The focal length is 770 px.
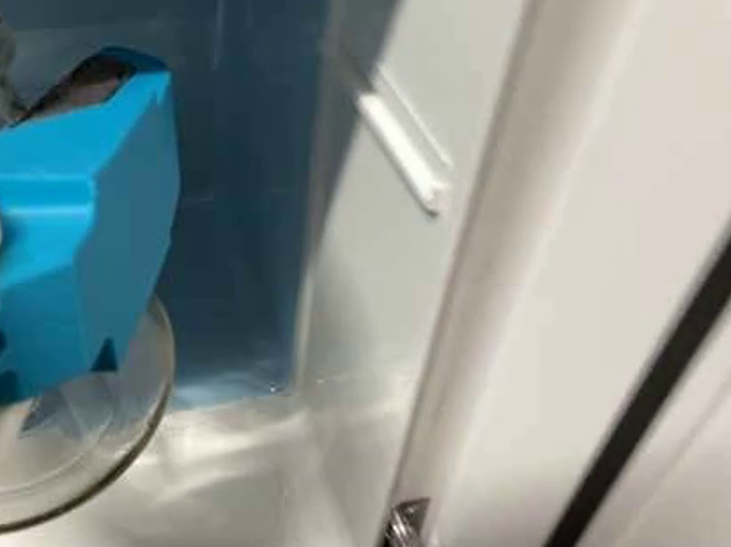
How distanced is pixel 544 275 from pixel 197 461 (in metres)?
0.181

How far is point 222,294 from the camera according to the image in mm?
346

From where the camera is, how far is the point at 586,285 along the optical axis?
15.0 centimetres

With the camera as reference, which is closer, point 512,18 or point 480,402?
point 512,18

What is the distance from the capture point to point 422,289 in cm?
17.7

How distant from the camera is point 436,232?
16.4 cm

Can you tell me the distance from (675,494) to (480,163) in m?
0.077

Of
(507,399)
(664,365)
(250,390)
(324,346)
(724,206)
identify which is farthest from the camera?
(250,390)

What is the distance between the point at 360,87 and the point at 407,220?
0.038 meters

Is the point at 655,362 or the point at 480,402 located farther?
the point at 480,402

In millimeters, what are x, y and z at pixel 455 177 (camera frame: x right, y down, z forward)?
(18, -19, 153)

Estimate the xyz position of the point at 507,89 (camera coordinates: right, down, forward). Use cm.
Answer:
(2.4, -3.2, 13.3)

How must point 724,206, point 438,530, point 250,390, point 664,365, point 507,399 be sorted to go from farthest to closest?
point 250,390
point 438,530
point 507,399
point 664,365
point 724,206

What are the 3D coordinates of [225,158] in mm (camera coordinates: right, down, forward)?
(-68, -56, 368)

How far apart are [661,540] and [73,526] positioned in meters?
0.191

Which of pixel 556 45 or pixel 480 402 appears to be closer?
pixel 556 45

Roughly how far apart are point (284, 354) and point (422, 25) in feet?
0.598

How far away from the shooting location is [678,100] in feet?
0.401

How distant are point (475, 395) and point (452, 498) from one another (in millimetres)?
42

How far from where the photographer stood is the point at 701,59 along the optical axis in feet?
0.385

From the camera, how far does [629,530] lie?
0.574ft

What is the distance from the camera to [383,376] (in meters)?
0.212

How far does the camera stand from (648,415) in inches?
6.01
